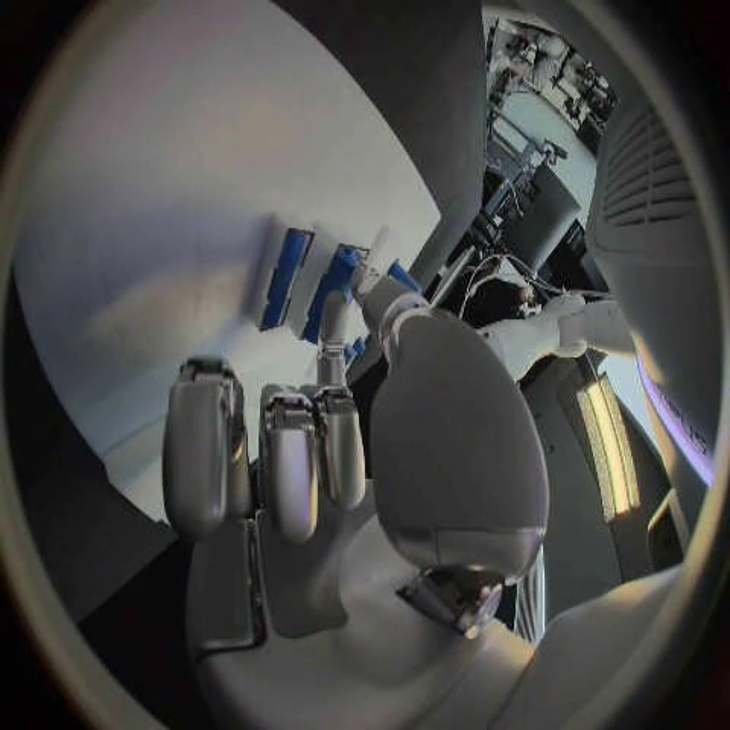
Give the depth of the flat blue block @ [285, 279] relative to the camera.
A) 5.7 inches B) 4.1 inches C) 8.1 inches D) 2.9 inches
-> B)
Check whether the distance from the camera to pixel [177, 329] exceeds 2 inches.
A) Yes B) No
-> A)
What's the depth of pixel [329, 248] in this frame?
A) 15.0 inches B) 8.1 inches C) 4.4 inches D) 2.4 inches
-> C)
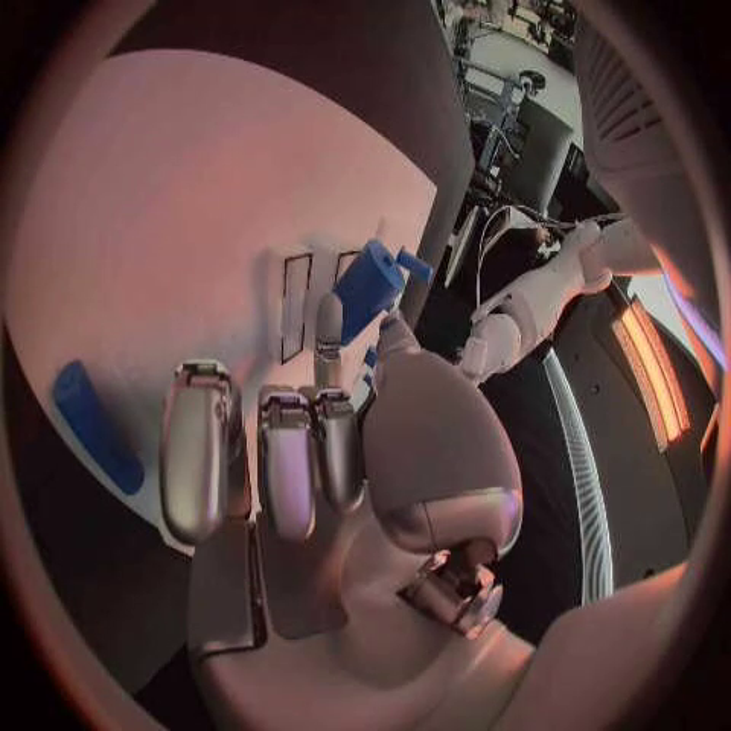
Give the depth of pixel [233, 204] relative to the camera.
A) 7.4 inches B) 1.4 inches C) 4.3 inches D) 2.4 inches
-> D)
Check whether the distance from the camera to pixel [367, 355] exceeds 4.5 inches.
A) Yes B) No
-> A)
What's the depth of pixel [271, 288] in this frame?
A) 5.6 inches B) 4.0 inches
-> B)
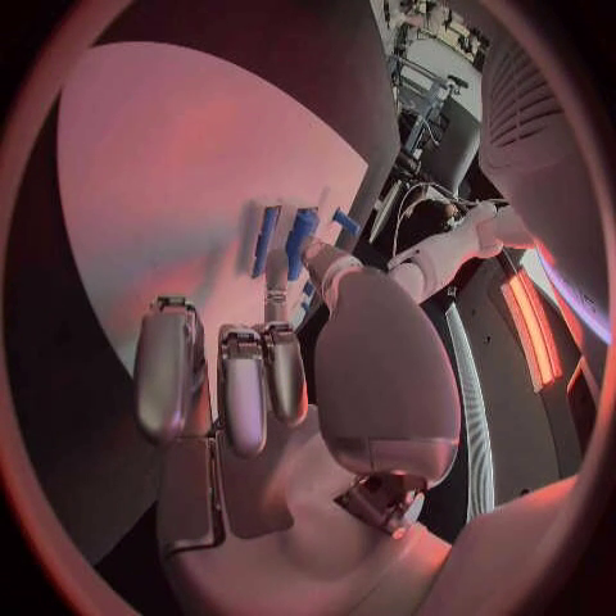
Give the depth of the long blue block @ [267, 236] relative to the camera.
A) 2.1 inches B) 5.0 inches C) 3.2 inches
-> B)
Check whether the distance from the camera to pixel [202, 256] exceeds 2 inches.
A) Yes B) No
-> A)
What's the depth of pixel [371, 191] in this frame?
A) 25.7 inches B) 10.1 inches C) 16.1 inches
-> C)
